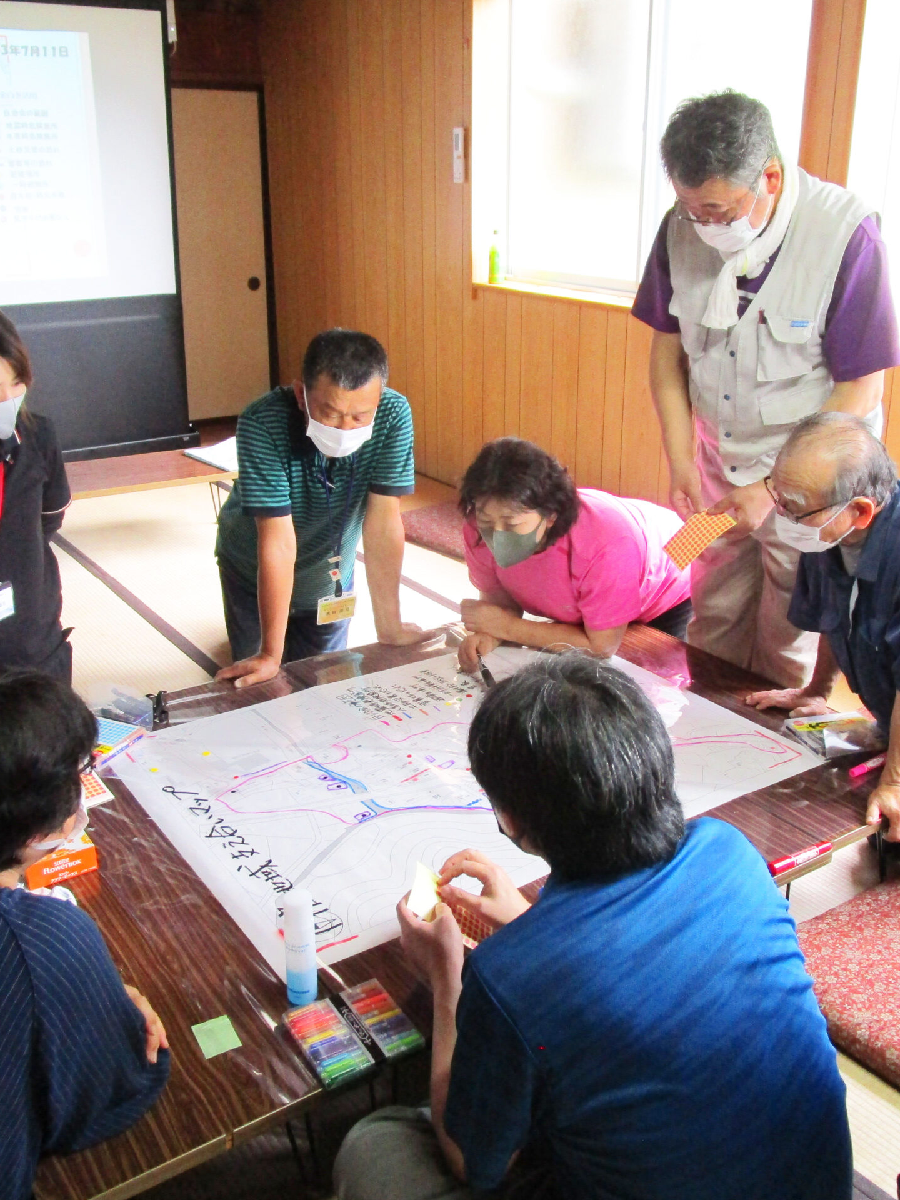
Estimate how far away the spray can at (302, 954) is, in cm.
111.7
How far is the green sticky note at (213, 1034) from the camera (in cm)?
108.8
